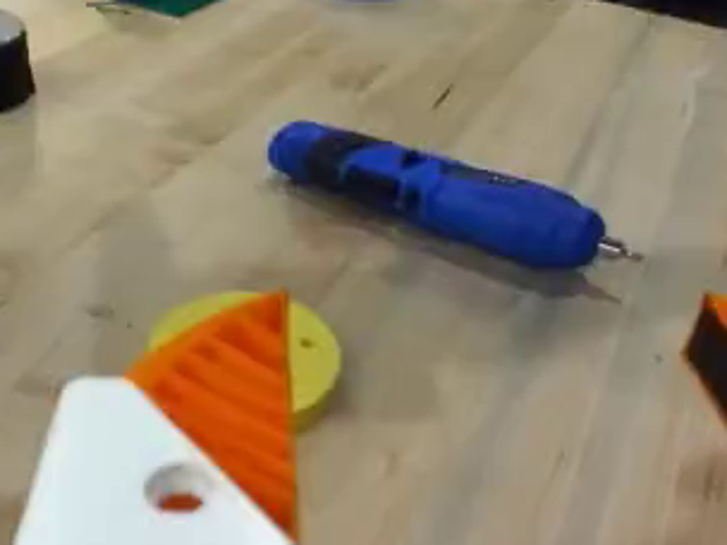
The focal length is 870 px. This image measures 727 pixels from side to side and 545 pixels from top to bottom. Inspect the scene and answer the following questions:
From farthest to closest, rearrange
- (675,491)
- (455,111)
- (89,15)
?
(89,15) > (455,111) > (675,491)

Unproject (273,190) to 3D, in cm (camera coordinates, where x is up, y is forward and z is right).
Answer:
(5.2, 54.5, -5.7)

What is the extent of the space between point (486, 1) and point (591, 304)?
50.3cm

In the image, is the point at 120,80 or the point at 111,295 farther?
the point at 120,80

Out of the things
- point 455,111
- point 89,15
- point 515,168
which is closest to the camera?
point 515,168

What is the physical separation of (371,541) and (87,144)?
0.346m

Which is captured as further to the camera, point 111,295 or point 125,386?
point 111,295

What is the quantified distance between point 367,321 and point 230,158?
0.179 meters

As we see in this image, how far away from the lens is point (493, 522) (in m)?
0.357

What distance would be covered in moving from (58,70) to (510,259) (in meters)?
0.378

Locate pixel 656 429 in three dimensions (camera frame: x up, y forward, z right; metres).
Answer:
(-0.072, 0.415, 0.134)

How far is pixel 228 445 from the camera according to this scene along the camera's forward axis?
0.149 meters

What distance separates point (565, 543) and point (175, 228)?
27.1cm

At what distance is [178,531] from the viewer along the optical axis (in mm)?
125

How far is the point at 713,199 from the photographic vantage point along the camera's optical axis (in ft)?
1.990

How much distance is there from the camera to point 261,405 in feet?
0.531

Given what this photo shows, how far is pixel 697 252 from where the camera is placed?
0.549m

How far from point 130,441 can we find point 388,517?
228mm

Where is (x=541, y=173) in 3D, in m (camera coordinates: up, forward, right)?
(0.068, 0.606, 0.120)

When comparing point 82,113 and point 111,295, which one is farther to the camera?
point 82,113

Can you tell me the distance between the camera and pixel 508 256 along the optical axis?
501mm

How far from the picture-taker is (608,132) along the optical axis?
67.2 centimetres

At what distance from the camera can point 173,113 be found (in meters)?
0.613
